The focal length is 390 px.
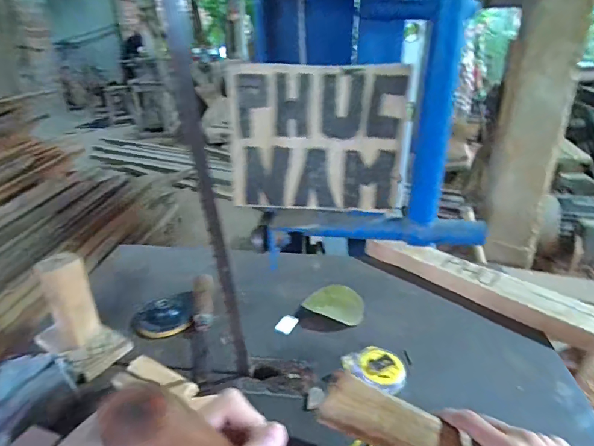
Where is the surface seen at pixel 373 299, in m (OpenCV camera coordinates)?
(0.129, 0.130, 0.663)

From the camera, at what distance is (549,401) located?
0.49 m

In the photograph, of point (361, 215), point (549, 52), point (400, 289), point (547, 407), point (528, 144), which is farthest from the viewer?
point (528, 144)

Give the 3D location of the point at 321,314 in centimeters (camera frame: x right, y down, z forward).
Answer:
(3.9, 14.8, 63.2)

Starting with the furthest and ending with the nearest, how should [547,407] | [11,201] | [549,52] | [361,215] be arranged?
1. [11,201]
2. [549,52]
3. [547,407]
4. [361,215]

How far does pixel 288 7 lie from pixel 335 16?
9.9cm

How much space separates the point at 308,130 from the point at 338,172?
0.176 feet

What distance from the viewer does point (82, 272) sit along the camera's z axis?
538 millimetres

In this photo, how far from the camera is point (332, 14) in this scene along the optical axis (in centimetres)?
81.6

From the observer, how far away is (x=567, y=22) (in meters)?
0.95

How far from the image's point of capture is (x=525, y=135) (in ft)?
3.56

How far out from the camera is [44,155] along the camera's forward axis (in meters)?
1.78

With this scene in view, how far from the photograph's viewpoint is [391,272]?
753 millimetres

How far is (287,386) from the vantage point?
516mm

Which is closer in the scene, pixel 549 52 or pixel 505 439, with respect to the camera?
pixel 505 439

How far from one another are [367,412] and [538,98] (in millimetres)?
1003

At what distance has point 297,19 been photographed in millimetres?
821

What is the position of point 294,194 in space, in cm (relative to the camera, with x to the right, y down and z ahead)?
(-0.2, -3.1, 42.8)

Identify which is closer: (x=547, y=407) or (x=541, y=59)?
(x=547, y=407)

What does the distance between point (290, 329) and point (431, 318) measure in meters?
0.23

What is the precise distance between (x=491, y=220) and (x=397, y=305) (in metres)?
0.80

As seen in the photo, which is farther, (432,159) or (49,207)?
(49,207)

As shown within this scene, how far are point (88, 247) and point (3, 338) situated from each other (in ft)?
1.58
